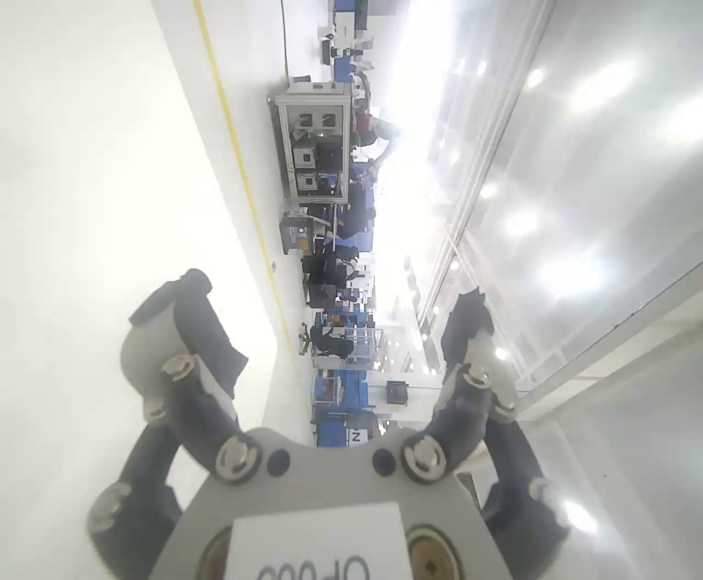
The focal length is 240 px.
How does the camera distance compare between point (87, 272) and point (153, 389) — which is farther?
point (87, 272)

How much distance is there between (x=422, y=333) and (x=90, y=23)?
747.1 centimetres

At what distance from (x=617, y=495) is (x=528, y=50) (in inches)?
250.07

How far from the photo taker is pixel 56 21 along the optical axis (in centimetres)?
21.7

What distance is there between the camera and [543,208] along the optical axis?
12.740 ft

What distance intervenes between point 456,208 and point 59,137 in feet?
21.169

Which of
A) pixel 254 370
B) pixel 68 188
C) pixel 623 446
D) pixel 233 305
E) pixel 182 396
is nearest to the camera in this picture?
pixel 182 396

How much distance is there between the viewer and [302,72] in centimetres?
276.9

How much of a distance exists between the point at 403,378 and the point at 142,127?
268.47 inches

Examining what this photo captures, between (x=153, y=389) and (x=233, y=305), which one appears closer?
(x=153, y=389)

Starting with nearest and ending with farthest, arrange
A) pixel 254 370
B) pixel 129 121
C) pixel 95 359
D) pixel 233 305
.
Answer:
pixel 95 359 → pixel 129 121 → pixel 233 305 → pixel 254 370

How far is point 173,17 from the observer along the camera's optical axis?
1139mm

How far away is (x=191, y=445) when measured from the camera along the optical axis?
6.7 cm

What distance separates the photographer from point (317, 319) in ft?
19.983

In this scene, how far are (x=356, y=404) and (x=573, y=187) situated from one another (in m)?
5.579

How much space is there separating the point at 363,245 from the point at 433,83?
3.164 metres

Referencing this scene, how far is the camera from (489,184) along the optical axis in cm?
491.3

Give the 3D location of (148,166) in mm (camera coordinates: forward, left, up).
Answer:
(323, 250, 160)

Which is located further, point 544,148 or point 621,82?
point 544,148

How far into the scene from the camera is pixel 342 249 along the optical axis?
491.5 centimetres

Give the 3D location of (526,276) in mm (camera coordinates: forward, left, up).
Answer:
(4420, -3399, 210)

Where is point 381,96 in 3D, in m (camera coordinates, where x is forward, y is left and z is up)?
(4.419, -0.783, 3.448)

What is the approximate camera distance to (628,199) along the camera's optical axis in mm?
2838
